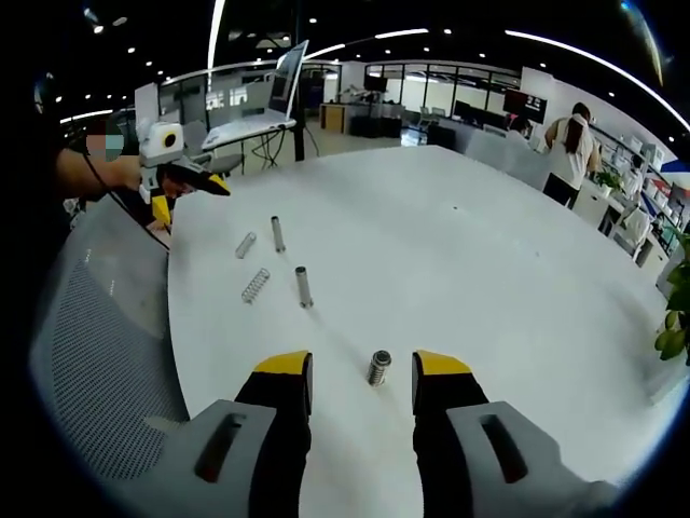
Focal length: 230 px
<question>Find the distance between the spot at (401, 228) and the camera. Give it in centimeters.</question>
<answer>41.4 centimeters.</answer>
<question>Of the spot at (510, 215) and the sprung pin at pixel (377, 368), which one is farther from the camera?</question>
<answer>The spot at (510, 215).</answer>
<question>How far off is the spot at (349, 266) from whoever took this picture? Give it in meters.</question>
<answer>0.329 meters.</answer>
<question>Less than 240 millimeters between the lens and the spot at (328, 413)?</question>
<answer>Yes.</answer>
